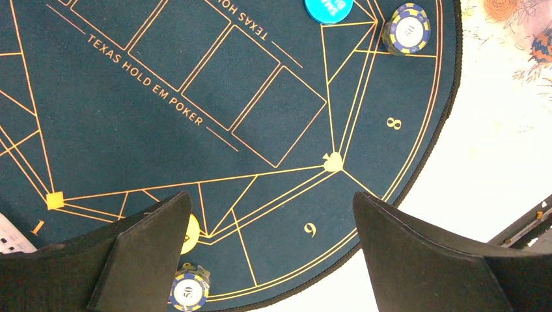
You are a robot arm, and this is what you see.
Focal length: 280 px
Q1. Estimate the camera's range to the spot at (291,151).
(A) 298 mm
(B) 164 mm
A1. A

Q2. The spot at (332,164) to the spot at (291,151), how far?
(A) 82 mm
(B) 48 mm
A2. B

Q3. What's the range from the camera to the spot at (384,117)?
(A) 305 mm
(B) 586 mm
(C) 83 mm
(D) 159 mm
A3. A

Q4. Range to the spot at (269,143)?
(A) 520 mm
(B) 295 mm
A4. B

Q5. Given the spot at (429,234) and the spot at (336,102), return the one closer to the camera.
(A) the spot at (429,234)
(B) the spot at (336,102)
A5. A

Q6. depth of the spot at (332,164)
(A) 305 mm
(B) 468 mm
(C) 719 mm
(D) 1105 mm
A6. A

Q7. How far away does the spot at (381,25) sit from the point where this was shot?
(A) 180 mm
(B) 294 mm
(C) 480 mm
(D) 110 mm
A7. B

